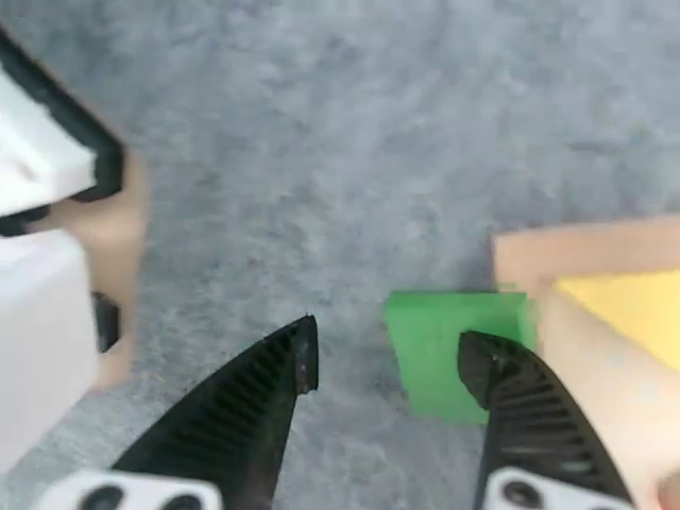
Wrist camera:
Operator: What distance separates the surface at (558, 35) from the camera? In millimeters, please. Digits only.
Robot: 93
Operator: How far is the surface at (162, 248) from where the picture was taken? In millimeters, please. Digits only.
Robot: 134
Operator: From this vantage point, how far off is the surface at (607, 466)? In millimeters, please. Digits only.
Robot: 79
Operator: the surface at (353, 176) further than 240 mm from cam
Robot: No
